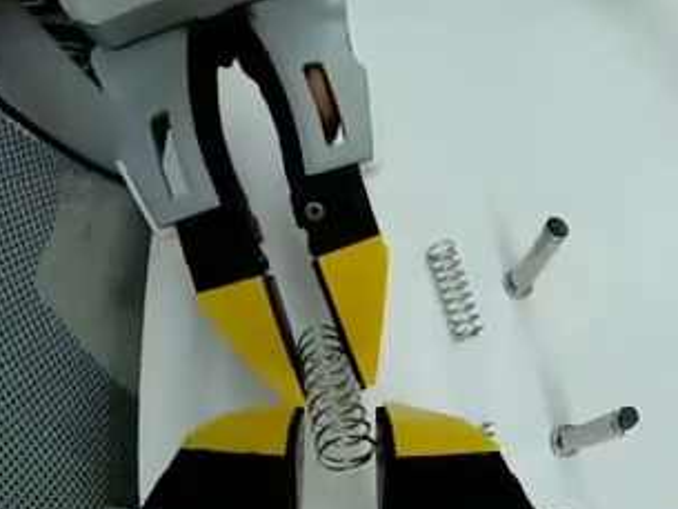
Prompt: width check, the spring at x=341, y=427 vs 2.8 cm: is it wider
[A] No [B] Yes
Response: A

